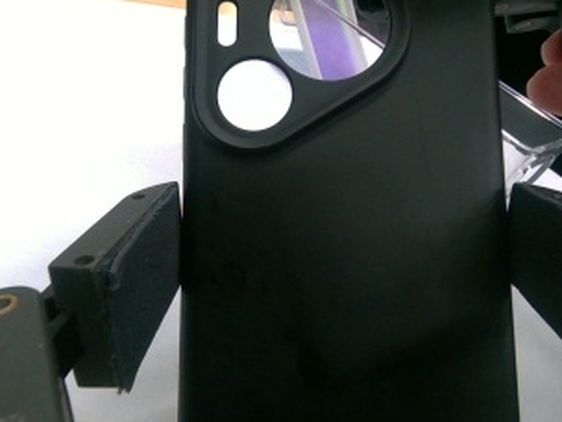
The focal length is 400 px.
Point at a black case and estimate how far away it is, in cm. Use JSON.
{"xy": [348, 326], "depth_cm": 8.4}
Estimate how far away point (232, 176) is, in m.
0.092
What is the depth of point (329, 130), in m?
0.092
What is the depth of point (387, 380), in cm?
8.1
